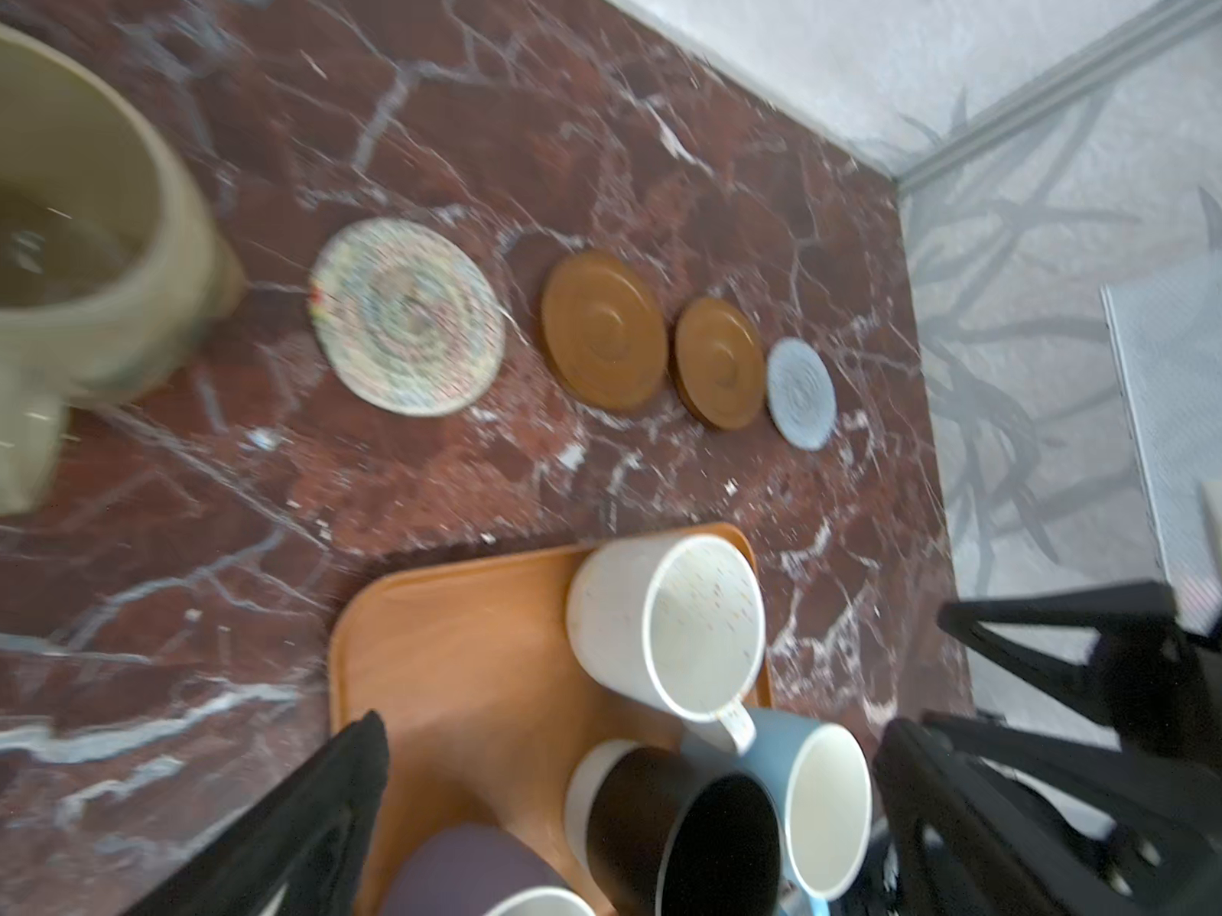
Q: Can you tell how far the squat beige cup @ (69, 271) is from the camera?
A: 21.6 cm
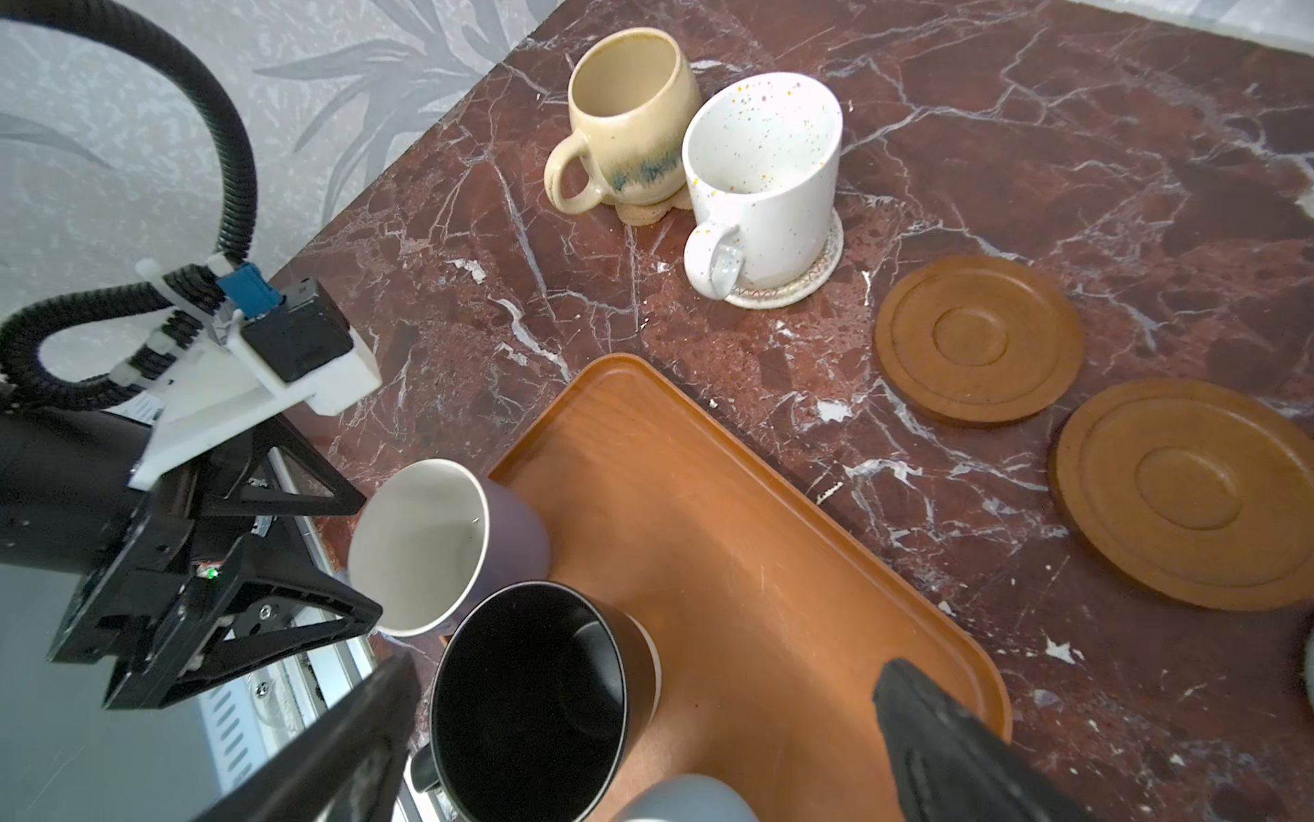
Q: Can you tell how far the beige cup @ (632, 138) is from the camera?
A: 32.4 cm
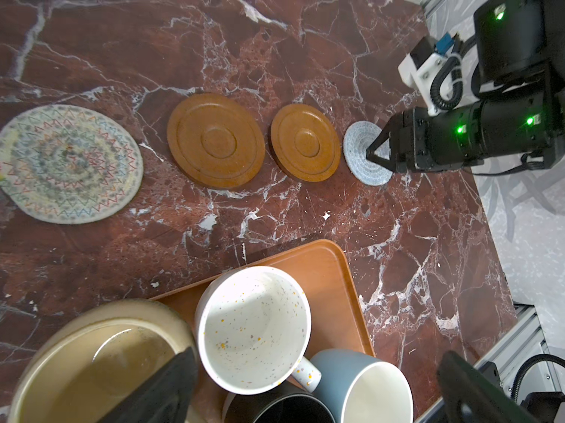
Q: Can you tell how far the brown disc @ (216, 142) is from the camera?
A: 30.0 cm
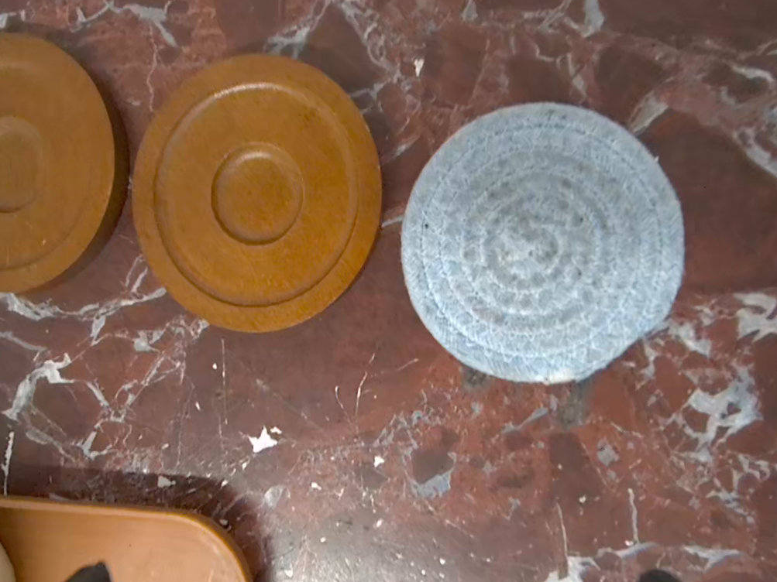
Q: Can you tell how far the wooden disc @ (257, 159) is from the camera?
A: 22.5 cm
